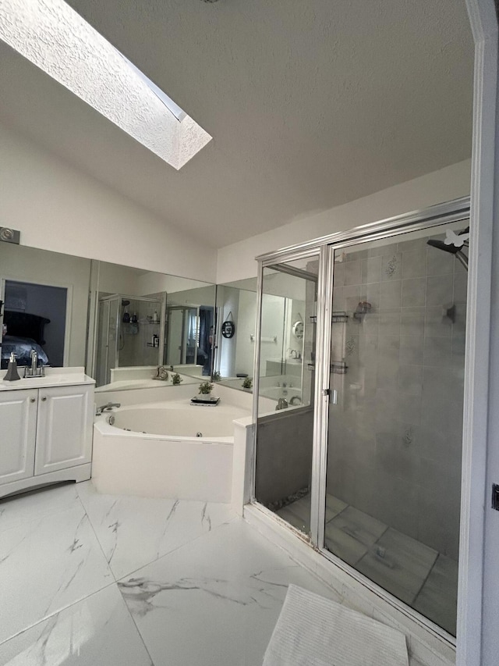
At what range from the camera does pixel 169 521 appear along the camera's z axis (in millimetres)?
1815

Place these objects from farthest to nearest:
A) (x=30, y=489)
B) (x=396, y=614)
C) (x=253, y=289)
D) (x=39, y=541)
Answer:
(x=253, y=289) > (x=30, y=489) > (x=39, y=541) > (x=396, y=614)

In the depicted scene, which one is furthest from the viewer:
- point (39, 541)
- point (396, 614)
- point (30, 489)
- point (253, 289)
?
point (253, 289)

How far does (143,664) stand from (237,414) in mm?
1885

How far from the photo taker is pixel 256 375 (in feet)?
6.66

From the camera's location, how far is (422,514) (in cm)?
169

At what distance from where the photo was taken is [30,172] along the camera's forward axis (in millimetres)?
2197

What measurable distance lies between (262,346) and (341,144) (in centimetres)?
138

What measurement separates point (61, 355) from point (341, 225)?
8.58 feet

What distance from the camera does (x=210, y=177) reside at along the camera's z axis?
7.06 ft

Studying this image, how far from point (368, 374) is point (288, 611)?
134 cm

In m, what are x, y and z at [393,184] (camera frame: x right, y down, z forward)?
(0.96, -0.99, 1.85)

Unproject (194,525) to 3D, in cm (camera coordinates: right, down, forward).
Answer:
(-36, 124, 178)

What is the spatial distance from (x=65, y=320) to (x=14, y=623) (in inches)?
77.2

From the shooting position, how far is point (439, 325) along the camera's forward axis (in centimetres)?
166

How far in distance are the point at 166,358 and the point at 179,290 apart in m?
0.80

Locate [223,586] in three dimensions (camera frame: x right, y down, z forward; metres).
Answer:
(-0.13, 1.23, 1.34)

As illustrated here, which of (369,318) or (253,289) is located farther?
(253,289)

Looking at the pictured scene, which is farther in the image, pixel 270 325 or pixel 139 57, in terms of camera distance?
pixel 270 325

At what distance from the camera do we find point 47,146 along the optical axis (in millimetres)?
2189

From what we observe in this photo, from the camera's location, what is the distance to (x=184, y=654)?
1053 millimetres

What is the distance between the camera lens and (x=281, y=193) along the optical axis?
2176mm
